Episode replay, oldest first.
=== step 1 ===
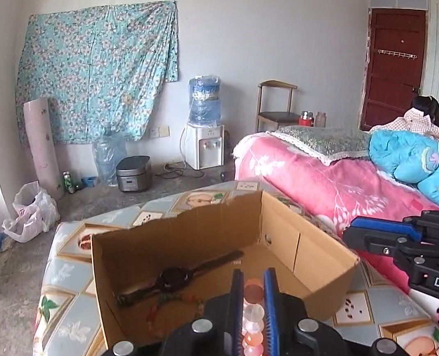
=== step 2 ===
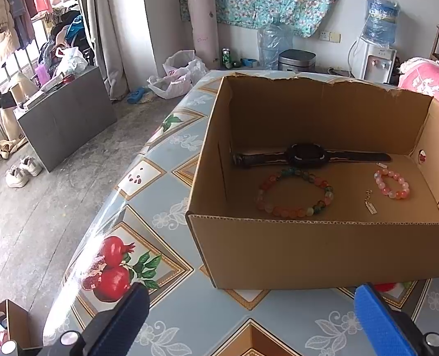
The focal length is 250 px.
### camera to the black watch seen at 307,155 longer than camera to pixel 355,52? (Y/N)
N

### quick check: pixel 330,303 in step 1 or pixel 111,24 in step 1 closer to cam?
pixel 330,303 in step 1

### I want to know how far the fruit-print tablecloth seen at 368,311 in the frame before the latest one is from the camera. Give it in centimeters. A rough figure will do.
29 cm

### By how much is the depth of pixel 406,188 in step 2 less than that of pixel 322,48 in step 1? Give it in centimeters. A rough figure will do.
197 cm

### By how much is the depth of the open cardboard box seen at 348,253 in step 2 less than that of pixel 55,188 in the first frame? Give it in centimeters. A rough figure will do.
143 cm

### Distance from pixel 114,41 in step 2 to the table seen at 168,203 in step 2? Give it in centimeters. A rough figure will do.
165 cm

